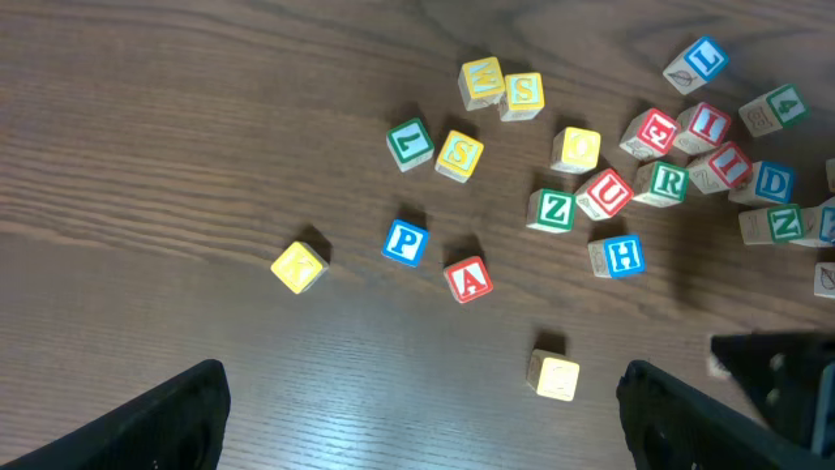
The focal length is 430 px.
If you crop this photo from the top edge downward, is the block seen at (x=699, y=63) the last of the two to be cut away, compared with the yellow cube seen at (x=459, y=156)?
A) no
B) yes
A) no
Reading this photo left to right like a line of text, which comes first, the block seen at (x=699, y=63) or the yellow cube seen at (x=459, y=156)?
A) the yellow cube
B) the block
A) the yellow cube
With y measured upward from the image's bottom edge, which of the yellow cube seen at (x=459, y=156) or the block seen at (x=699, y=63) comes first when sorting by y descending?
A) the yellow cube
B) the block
B) the block
